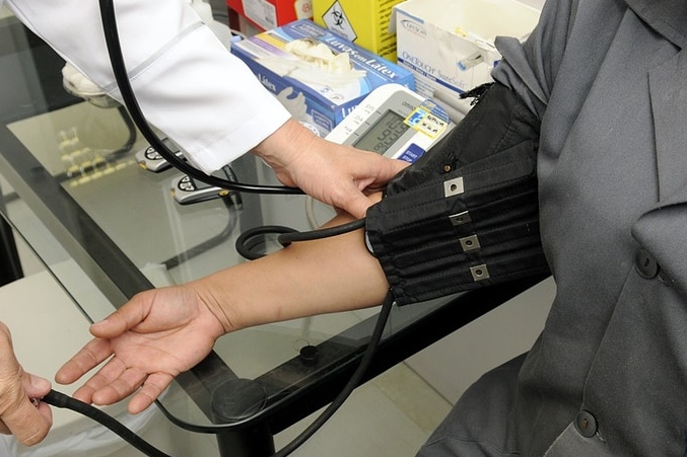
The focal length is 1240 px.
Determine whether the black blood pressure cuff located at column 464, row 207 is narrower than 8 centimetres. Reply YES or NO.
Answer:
NO
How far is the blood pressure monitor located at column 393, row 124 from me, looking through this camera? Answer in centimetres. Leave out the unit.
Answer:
144.3
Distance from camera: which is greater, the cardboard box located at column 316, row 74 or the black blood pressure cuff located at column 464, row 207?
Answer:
cardboard box
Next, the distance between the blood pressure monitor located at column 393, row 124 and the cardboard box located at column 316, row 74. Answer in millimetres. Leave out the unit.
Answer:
142
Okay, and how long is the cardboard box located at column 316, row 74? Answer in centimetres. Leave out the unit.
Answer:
22.9
